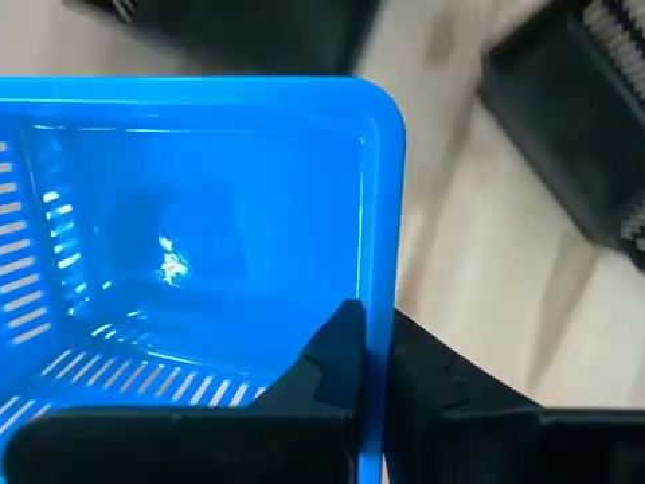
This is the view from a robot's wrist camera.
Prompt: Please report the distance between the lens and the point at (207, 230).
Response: ~17.6 centimeters

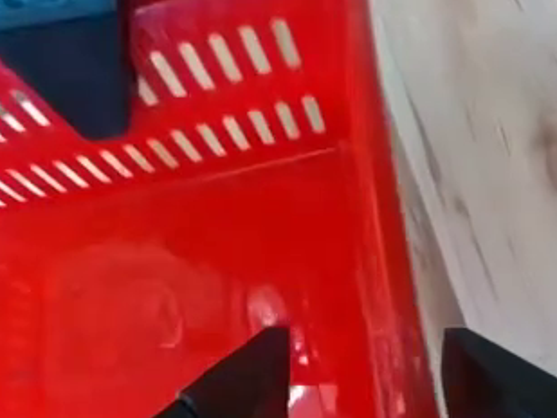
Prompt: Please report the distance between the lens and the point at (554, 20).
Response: ~25.9 centimeters

